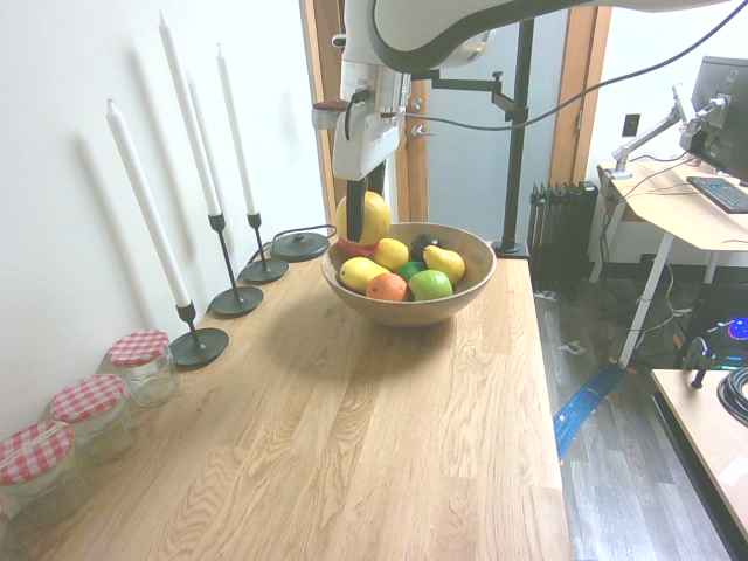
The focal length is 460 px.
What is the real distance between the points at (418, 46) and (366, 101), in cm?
14.1
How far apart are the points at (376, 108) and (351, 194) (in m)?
0.113
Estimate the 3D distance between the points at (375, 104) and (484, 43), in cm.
13.9
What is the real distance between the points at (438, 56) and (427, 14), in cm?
3.8
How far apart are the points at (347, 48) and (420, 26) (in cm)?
16.2
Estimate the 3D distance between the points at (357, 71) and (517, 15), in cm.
21.0
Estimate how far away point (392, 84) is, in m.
0.555
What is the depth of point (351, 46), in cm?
54.7
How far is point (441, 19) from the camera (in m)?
0.412
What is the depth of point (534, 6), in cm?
38.9
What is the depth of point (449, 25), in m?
0.413
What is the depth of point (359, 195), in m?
0.610
